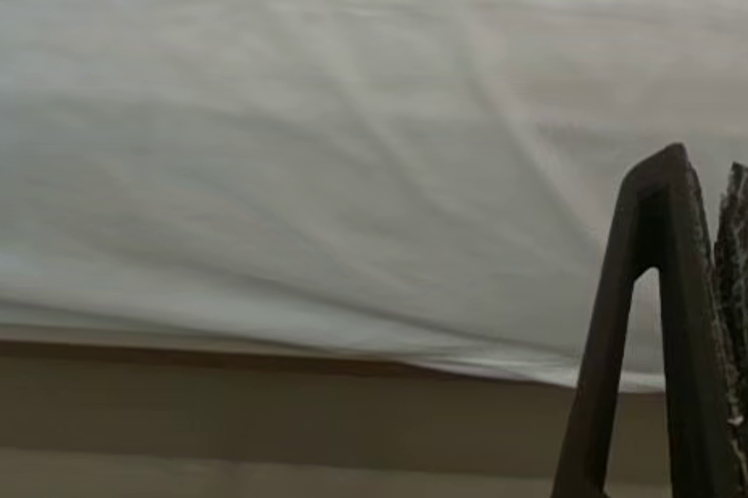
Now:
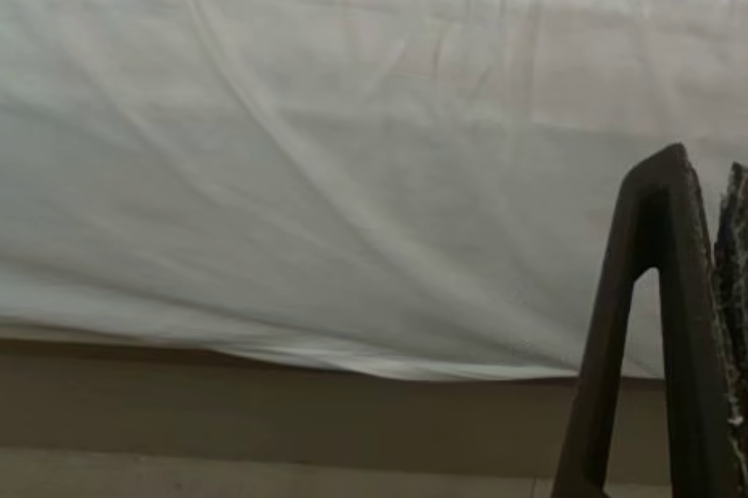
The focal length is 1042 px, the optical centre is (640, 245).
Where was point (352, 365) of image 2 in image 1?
[548, 377]
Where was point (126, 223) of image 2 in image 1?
[349, 236]
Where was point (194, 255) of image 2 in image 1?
[413, 268]
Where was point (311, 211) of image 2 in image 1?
[546, 225]
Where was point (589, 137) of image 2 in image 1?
out of view
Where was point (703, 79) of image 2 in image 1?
out of view
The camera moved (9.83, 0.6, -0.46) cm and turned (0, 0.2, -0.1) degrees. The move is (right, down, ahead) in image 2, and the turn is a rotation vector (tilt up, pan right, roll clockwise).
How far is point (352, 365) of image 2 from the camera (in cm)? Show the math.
Match in image 1: (548, 377)
Lens distortion: small
Without the rotation = (548, 377) rotated by (0, -0.2, 0.1) degrees = (544, 377)
Shift in x = 544 - 352 = 192 px
Pixels from centre = 544 - 640 = -96 px
Depth = (focal length * move right - pixels from centre * move ahead) / shift = (1042 * 9.83 - (-96) * (-0.46)) / 192 = (10242.86 - 44.16) / 192 = 10198.7 / 192 = 53.1 cm
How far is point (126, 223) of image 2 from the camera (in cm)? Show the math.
Match in image 1: (349, 236)
Lens distortion: small
Without the rotation = (349, 236) rotated by (0, -0.2, 0.1) degrees = (345, 235)
Shift in x = 345 - 126 = 219 px
Pixels from centre = 345 - 640 = -295 px
Depth = (focal length * move right - pixels from centre * move ahead) / shift = (1042 * 9.83 - (-295) * (-0.46)) / 219 = (10242.86 - 135.7) / 219 = 10107.16 / 219 = 46.2 cm
